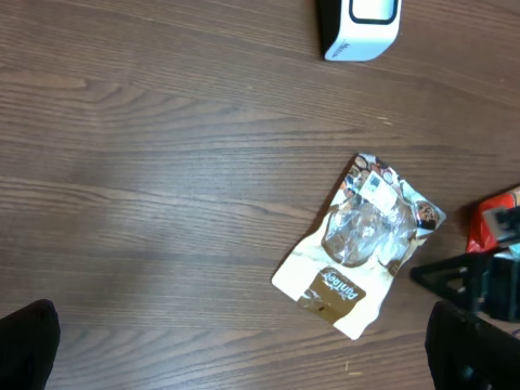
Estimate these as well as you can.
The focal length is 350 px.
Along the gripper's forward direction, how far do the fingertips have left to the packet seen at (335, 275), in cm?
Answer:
31.6
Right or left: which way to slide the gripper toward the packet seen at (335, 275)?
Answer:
right
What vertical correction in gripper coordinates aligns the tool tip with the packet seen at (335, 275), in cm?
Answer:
down by 24.0
